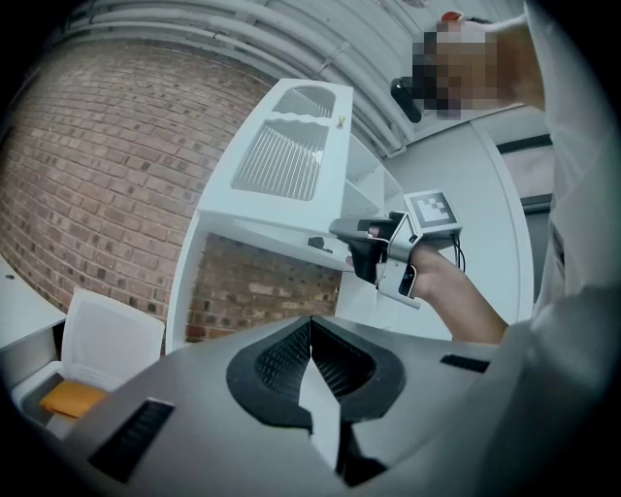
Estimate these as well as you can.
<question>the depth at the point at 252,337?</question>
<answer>The camera is 0.073 meters from the point at 252,337.</answer>
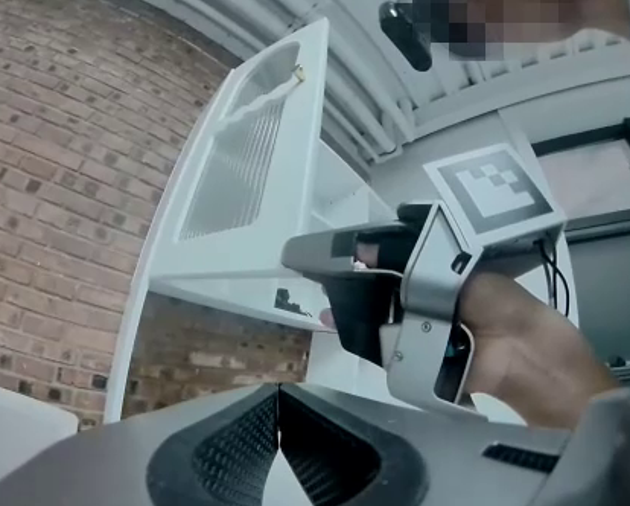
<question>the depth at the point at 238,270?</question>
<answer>The camera is 0.225 meters from the point at 238,270.</answer>
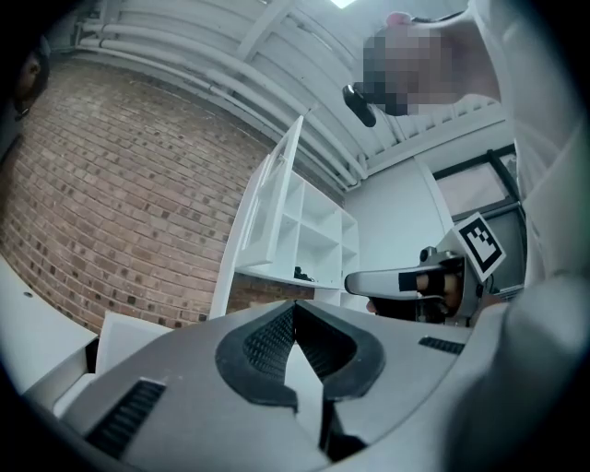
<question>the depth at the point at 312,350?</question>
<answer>The camera is 0.082 meters from the point at 312,350.</answer>
